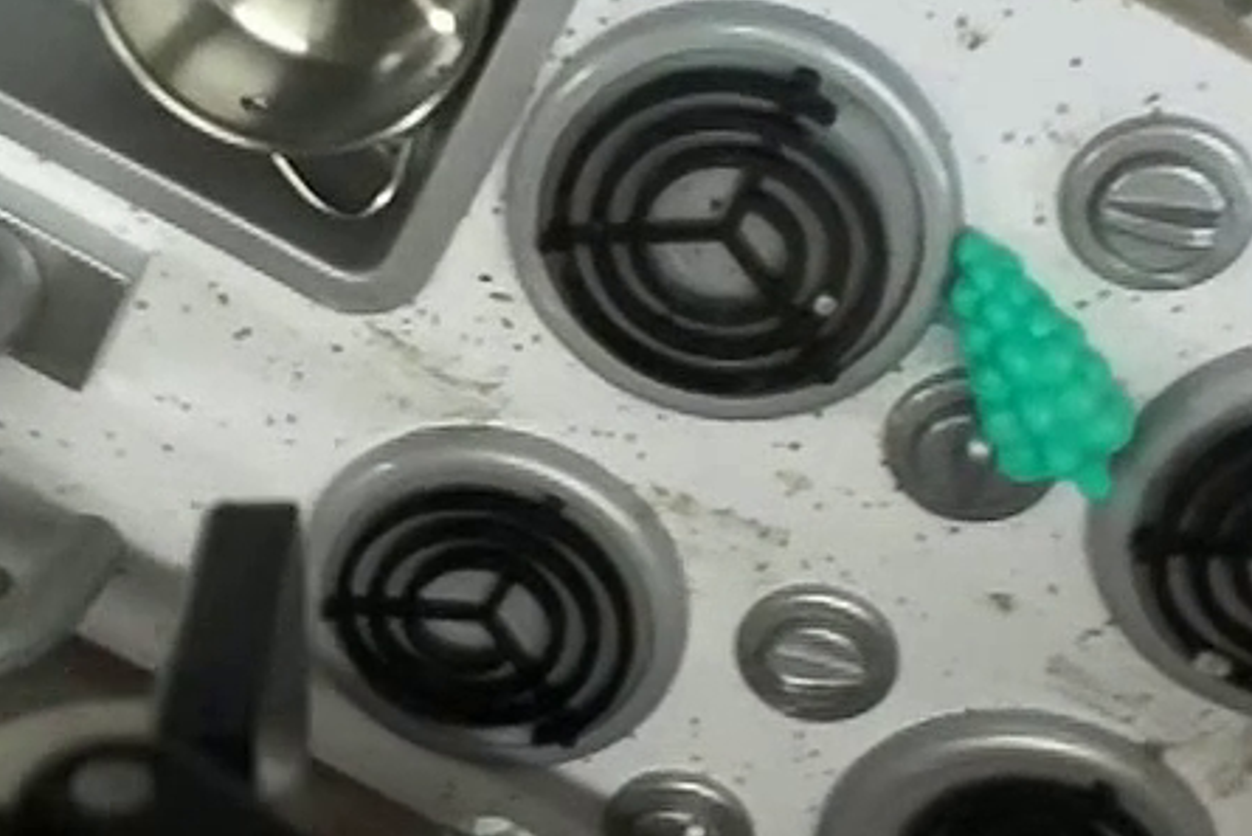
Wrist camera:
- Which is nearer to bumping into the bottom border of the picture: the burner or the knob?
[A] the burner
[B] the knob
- [B]
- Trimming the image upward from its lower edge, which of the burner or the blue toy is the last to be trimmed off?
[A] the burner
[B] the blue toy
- [A]
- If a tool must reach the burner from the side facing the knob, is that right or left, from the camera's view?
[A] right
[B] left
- [A]
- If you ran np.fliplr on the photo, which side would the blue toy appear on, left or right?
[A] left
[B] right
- [A]
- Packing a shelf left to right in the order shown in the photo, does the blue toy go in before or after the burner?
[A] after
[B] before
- [A]
